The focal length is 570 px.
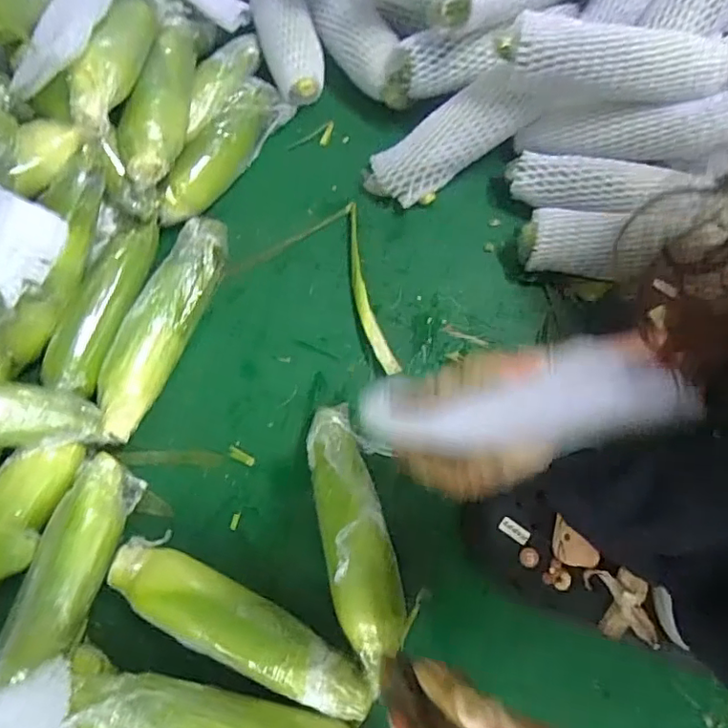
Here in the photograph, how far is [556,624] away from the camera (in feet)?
1.583

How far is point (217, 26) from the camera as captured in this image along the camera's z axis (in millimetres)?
681

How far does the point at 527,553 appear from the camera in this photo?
0.454 meters

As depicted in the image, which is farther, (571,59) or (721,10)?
(721,10)

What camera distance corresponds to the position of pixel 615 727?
0.479m

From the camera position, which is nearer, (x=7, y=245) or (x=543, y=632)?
(x=7, y=245)

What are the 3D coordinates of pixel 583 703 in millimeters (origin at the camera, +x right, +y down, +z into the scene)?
(186, 289, 484)

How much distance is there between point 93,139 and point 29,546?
35.1 centimetres

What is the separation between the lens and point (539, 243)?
0.585 meters

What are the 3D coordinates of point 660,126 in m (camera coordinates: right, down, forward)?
(0.312, -0.250, 0.599)

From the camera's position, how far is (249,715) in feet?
1.373

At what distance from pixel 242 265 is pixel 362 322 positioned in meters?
0.150

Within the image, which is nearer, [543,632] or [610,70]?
[543,632]

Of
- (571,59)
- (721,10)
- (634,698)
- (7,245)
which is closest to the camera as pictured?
(7,245)

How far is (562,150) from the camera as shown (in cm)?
62.5

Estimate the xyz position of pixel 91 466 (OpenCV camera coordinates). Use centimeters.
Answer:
(-23.3, 8.8, 48.6)

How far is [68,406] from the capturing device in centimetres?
49.0

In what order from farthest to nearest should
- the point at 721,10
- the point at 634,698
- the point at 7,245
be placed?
1. the point at 721,10
2. the point at 634,698
3. the point at 7,245

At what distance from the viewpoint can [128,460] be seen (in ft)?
1.767

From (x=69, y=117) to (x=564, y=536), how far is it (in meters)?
0.561

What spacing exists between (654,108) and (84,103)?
0.556 meters

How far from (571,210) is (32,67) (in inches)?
20.74

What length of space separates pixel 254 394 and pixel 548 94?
1.438ft
